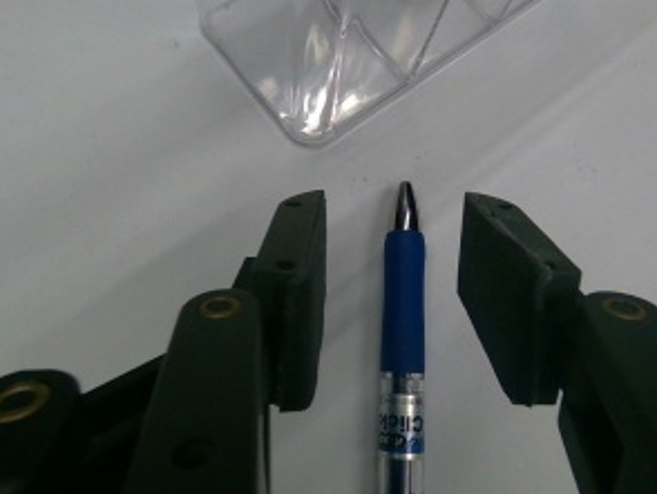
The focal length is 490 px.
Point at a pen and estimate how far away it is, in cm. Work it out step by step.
Position in the image: (403, 311)
Opposite edges: (383, 338), (423, 338)
Span in the image = 423 - 383 = 40 px
Physical span ≈ 1.0 cm
Depth = focal length · physical span / span in the image = 490 · 1.0 / 40 = 12.2 cm
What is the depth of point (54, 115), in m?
0.137
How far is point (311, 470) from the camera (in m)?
0.119
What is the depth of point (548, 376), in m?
0.078
